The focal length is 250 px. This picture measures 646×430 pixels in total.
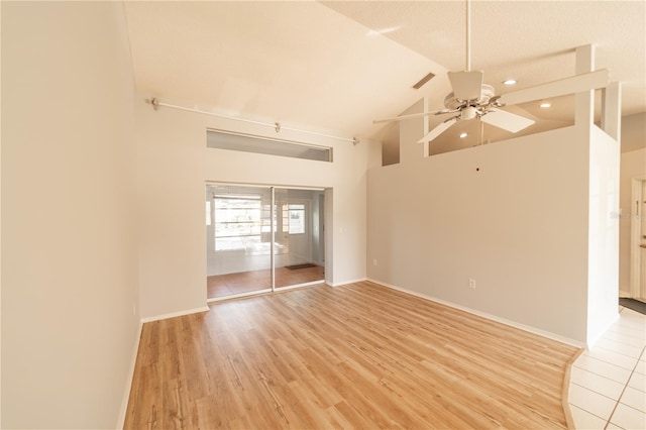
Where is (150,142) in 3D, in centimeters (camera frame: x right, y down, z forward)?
(-246, -103, 360)

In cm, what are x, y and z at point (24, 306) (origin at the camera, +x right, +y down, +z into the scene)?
(-83, 25, 70)

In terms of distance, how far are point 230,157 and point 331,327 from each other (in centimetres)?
309

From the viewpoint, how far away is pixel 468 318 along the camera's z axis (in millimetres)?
3721

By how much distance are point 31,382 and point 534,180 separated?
4.49 metres

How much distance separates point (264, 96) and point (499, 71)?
339 cm

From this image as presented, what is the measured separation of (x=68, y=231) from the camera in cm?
101

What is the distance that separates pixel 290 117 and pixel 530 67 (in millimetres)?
3575

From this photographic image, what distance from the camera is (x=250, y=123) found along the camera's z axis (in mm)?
4324

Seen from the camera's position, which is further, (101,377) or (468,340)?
(468,340)

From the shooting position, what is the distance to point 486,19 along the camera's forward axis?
8.71ft

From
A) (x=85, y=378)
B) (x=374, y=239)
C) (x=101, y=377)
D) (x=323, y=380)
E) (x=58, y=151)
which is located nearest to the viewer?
(x=58, y=151)

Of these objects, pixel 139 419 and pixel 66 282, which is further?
pixel 139 419

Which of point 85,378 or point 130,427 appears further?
point 130,427

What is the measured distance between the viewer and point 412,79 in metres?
4.06

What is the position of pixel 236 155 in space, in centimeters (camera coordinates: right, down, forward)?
(-146, -100, 425)

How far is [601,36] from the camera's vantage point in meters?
2.73

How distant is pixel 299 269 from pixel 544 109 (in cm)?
587

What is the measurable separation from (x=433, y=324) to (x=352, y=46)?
387 cm

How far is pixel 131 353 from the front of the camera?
8.19 ft

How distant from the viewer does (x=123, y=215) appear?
7.55ft

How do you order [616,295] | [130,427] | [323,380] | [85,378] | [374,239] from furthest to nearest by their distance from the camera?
[374,239]
[616,295]
[323,380]
[130,427]
[85,378]

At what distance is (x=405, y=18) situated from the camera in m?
2.77
